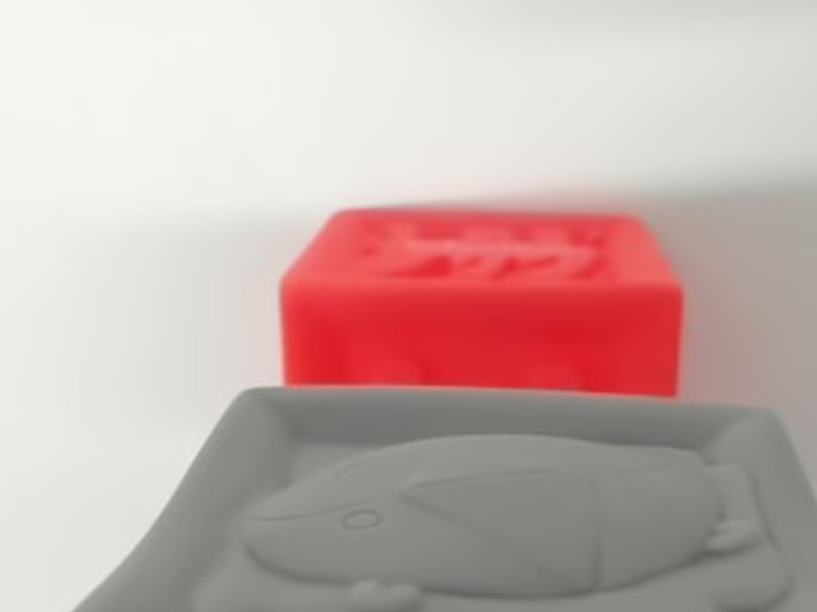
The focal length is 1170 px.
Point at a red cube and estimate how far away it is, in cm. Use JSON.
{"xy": [402, 296], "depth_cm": 15.8}
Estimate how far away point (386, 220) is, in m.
0.196
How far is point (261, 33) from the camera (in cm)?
19.5
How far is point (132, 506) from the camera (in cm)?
22.0
